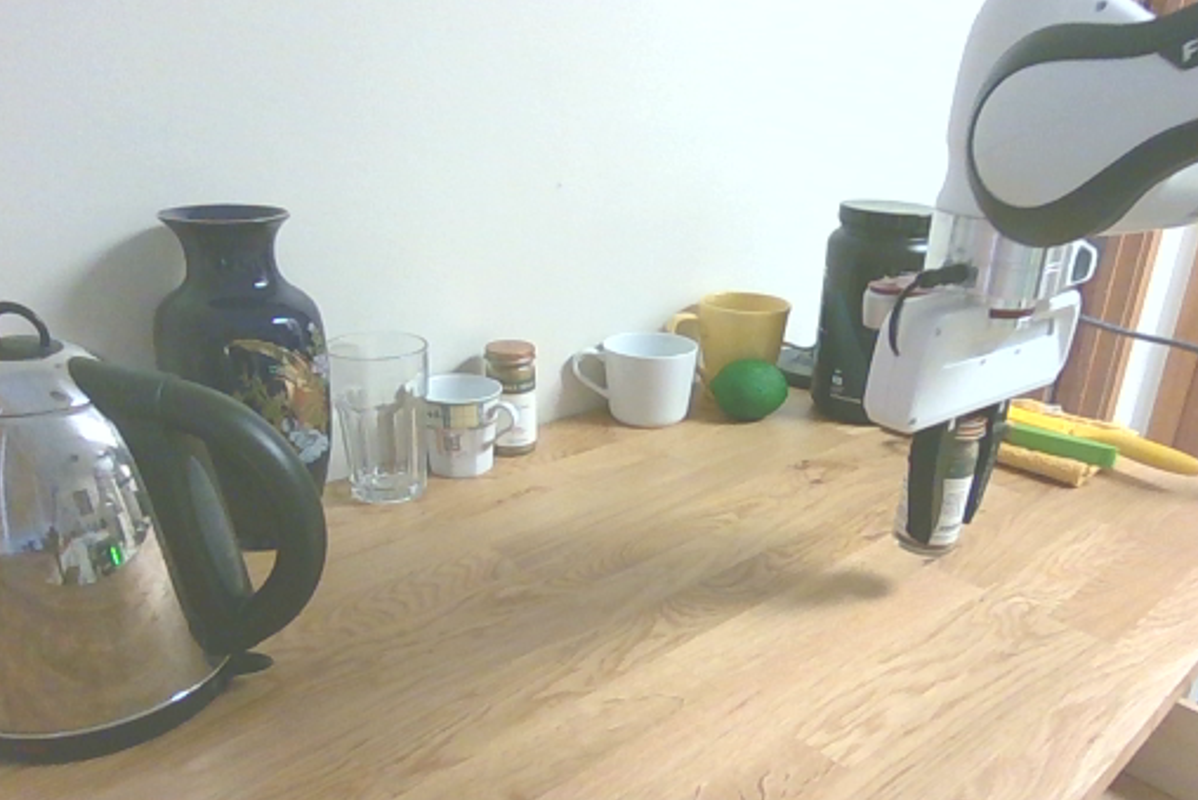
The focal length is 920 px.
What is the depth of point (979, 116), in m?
0.45
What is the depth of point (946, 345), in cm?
57.4
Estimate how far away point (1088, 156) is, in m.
0.42
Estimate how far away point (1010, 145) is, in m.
0.44
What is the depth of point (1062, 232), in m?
0.45
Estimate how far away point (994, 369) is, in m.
0.62
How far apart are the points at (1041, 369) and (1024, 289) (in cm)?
10.9
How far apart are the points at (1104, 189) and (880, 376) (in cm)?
17.8
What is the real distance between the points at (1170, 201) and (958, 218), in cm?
13.0
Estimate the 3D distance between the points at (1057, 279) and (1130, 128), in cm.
17.9
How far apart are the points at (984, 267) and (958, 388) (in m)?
0.08
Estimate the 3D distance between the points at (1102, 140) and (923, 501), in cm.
29.3
